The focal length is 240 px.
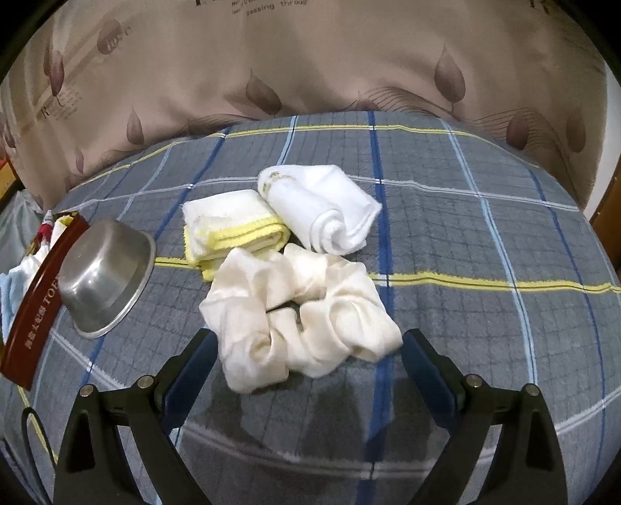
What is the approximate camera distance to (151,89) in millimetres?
257

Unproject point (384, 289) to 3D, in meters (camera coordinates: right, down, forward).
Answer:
(0.046, 0.015, 0.140)

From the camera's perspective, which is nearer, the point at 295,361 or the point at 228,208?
the point at 295,361

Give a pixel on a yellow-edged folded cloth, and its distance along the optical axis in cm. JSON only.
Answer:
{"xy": [228, 229], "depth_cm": 14.4}

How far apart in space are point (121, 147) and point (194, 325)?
47.5 centimetres

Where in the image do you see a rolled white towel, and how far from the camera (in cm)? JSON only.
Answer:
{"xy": [322, 206], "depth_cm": 12.9}

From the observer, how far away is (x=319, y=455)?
85mm

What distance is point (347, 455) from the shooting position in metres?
0.084

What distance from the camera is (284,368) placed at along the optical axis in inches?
3.76

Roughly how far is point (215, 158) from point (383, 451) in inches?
13.23

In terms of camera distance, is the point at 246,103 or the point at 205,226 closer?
the point at 205,226

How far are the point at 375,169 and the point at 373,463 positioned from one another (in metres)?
0.238

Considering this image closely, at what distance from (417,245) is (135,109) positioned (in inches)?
19.66

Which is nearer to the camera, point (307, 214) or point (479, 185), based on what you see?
point (307, 214)

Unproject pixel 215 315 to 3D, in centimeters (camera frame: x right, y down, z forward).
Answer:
(-4.3, 2.4, 10.2)

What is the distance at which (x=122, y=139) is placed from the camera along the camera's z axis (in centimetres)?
32.4

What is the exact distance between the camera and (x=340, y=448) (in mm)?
87

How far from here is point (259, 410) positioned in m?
0.101

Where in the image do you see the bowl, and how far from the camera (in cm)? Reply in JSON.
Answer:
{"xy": [104, 276], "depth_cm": 13.7}

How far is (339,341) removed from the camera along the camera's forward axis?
0.098 metres

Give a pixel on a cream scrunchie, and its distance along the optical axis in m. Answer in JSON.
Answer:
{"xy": [298, 314], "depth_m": 0.114}
